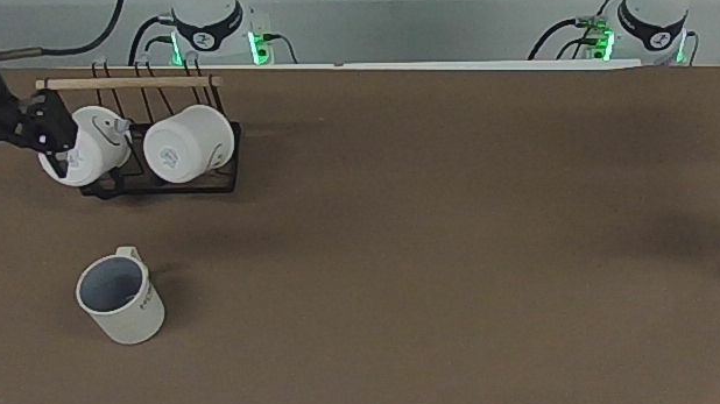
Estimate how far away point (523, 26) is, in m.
1.962
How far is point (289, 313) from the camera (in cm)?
96.7
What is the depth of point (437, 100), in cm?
120.7
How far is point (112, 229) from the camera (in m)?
1.042
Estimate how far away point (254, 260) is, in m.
1.016
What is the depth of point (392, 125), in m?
1.173
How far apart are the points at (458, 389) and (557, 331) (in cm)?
15.8
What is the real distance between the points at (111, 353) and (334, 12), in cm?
122.4
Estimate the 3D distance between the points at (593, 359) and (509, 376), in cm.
11.5
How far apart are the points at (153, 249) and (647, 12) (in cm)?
91.4
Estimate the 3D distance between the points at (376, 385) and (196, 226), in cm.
36.8
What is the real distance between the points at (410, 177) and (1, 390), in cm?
61.4
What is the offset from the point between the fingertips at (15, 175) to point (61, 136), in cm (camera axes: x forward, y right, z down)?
-4.9, 7.2, -3.4
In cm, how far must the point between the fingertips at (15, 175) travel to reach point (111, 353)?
29.7
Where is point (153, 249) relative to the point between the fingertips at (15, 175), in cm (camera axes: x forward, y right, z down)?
29.2, 2.5, 9.4
